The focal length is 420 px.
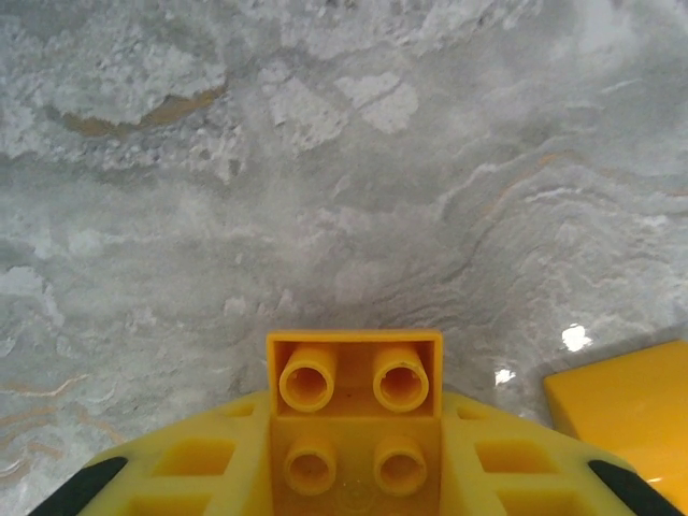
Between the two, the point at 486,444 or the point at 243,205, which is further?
the point at 243,205

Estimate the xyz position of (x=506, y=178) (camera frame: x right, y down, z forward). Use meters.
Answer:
(0.033, -0.017, 0.088)

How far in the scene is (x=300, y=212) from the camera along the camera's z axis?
9.1 cm

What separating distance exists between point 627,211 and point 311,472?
0.271 ft

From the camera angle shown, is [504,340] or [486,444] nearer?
[486,444]

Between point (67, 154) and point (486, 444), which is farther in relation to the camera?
point (67, 154)

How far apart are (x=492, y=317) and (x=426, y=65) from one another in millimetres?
55

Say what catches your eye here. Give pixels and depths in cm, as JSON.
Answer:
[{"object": "marble-look table", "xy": [323, 162], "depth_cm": 8.9}]

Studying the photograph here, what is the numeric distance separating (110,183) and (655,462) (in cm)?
12.2

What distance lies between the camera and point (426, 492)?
2.91 inches

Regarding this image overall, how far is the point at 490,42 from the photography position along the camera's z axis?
85 millimetres

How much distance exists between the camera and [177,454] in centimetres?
6.7

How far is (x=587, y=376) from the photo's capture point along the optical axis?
0.295 ft

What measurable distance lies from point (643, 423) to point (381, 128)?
0.077 meters

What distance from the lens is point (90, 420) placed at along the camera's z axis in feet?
0.328

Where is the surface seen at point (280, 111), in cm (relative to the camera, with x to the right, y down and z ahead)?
(-1.4, -3.1, 8.8)

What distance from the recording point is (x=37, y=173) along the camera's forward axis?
0.092m

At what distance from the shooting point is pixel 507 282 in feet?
0.299
